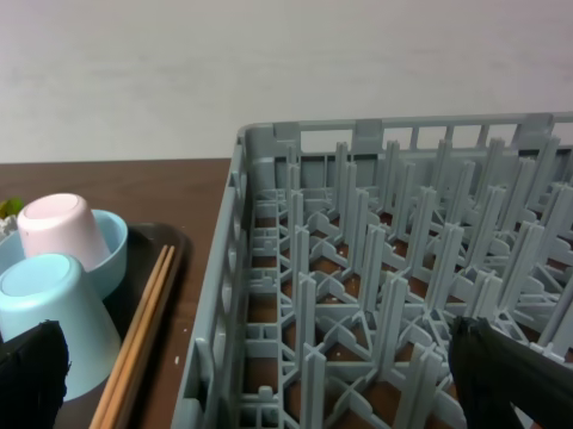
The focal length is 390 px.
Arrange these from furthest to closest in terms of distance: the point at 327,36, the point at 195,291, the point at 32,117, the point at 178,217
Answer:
1. the point at 32,117
2. the point at 327,36
3. the point at 178,217
4. the point at 195,291

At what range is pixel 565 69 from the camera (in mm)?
537

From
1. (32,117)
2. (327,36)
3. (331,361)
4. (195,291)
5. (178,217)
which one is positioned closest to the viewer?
(331,361)

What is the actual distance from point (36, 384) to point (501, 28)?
1.987 feet

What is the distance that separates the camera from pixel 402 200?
0.41 metres

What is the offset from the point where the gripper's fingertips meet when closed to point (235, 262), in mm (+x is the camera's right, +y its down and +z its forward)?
(-27, 0, 180)

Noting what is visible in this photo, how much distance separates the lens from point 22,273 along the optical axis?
0.786ft

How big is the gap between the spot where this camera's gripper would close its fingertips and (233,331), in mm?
156

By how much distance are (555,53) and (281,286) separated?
1.559 ft

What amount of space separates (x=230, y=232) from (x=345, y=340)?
123 millimetres

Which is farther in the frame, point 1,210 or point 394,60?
point 394,60

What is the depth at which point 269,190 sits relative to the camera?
1.544 feet

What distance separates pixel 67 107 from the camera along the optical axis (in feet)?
1.84

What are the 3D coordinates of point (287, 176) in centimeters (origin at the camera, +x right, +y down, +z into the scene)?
(0.0, -4.3, 44.2)

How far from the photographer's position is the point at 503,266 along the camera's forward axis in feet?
1.18

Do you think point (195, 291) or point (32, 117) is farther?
point (32, 117)

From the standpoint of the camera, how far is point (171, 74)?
0.54 meters

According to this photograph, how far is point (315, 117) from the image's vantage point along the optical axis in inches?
22.37

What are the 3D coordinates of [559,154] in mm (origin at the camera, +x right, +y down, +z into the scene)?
(290, -65, 440)

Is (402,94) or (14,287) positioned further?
(402,94)

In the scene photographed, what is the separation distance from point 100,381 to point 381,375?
0.20 metres

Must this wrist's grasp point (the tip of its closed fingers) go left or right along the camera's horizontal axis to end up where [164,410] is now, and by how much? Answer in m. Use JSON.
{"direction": "left", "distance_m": 0.073}

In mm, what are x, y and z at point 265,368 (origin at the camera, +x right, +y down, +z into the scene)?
(-4, 29, 73)

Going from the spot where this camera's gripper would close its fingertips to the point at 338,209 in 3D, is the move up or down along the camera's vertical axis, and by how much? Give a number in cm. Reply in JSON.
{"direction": "up", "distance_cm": 4.1}

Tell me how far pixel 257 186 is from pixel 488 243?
247 millimetres

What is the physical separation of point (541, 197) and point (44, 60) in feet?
2.16

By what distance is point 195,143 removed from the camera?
1.935 feet
